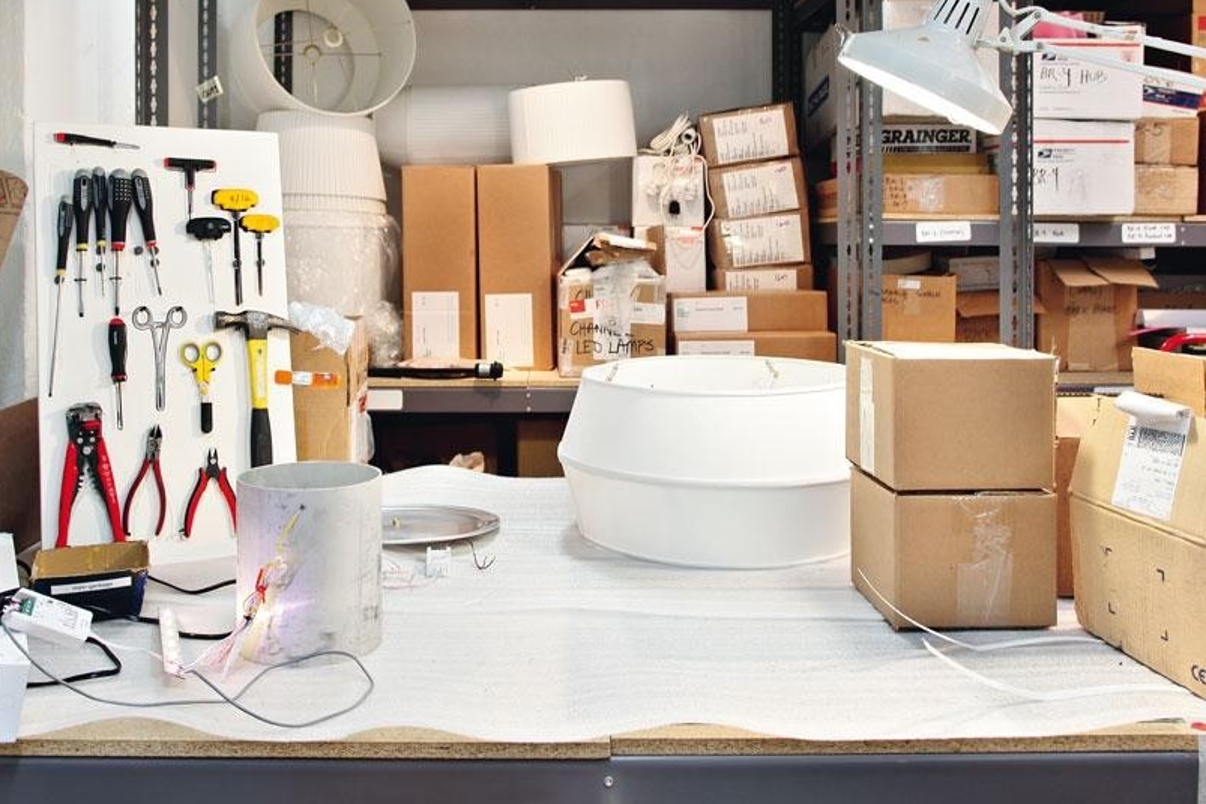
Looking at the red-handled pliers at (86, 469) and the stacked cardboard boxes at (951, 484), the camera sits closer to the stacked cardboard boxes.
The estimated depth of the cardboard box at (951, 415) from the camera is seven feet.
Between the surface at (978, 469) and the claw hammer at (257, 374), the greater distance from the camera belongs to the claw hammer at (257, 374).
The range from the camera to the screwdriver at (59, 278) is nine feet.
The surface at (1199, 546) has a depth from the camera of six feet.
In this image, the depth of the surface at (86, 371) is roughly nine feet.
